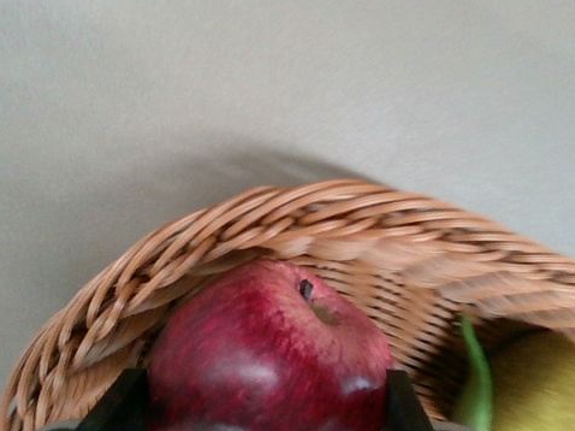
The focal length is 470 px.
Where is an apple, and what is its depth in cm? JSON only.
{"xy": [267, 366], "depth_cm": 12.1}
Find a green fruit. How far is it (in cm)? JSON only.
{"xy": [550, 387], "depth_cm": 20.9}
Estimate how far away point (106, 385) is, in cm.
18.0
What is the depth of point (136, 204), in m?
0.208
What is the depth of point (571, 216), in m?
0.251
